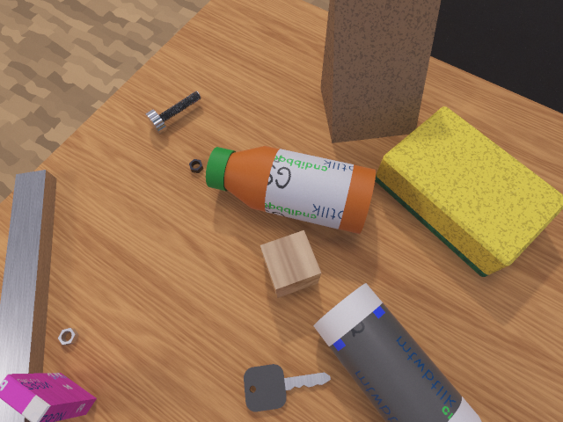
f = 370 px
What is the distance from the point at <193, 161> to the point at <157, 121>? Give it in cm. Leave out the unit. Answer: 4.3
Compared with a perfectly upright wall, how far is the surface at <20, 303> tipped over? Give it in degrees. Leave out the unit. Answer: 90
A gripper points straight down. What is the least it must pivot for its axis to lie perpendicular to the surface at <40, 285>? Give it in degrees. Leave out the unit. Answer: 90
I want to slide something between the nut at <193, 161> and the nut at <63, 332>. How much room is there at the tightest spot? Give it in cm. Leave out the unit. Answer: 13.7
